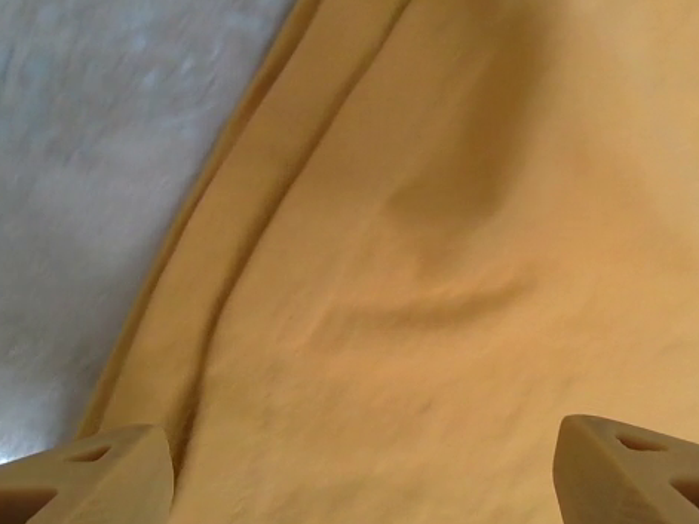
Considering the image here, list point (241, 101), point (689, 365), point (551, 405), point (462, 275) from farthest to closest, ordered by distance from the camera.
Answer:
point (689, 365) > point (551, 405) > point (462, 275) > point (241, 101)

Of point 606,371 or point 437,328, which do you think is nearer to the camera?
point 437,328

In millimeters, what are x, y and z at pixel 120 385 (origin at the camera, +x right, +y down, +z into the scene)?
(-45, 24, 114)

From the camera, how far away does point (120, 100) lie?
10.4 cm

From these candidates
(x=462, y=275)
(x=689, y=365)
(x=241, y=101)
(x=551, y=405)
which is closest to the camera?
(x=241, y=101)

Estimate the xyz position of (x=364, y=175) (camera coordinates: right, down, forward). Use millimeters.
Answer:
(3, -19, 129)

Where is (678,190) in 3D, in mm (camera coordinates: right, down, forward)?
(104, -22, 179)

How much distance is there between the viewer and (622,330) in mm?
179

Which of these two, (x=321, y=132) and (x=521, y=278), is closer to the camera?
(x=321, y=132)

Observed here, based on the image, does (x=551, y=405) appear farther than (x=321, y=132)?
Yes

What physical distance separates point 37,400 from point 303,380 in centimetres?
5.4

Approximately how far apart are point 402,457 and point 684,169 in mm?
124

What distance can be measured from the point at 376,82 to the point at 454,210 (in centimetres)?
3.7

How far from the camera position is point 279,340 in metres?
0.128

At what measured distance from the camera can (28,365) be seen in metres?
0.107

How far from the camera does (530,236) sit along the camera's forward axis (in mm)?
155

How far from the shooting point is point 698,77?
0.174 m

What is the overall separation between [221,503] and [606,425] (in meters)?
0.086

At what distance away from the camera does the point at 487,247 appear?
149 millimetres

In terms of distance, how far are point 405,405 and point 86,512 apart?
9.2 centimetres

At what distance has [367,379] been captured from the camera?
0.465 feet

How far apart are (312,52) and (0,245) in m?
0.069

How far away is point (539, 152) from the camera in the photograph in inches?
5.92
